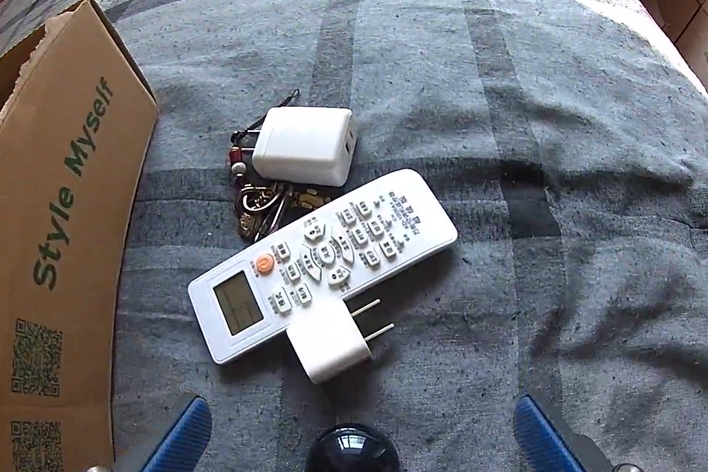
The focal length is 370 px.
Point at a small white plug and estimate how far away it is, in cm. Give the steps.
Location: (339, 342)
Endpoints: (325, 300), (357, 363)
Span in the image = √((357 - 325)² + (363 - 300)²) = 71 px
Physical span ≈ 3.1 cm
Depth = focal length · physical span / span in the image = 370 · 3.1 / 71 = 16.2 cm
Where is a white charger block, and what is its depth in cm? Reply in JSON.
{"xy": [306, 147], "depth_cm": 18.3}
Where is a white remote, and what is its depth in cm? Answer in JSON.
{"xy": [321, 264], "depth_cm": 17.2}
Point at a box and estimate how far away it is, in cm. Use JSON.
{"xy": [54, 234], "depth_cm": 12.8}
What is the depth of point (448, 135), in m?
0.200
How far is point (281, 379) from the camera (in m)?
0.171
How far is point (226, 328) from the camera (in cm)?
17.0
